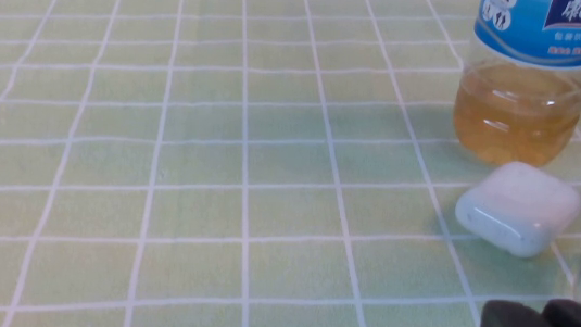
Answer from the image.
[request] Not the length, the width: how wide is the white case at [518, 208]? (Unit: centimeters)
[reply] Measured across, the white case at [518, 208] comes to 4.2 cm.
